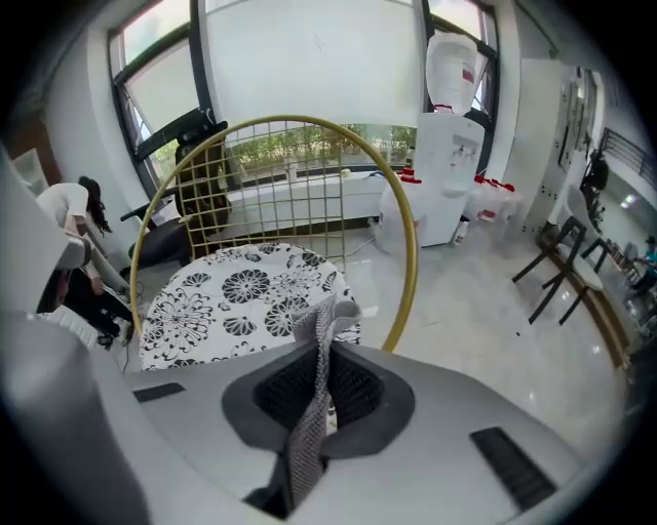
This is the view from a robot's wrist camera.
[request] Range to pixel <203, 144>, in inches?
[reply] Around 9.5 inches.
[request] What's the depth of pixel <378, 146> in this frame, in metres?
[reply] Around 1.103 metres.
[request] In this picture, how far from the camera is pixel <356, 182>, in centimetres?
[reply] Around 96.8 centimetres.
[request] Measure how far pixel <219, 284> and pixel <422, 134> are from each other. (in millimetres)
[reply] Around 1175 millimetres.
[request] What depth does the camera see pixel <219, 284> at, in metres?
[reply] Around 0.300 metres.
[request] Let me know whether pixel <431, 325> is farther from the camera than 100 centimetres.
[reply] No.
